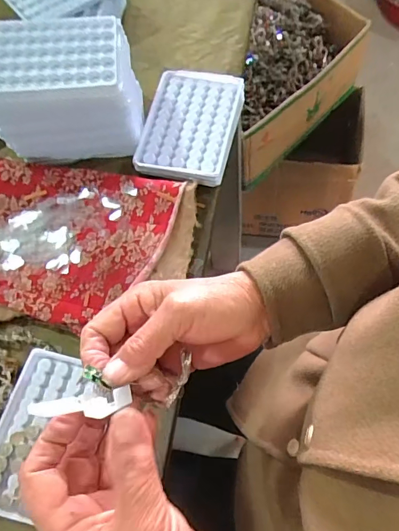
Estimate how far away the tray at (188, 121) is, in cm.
44.1
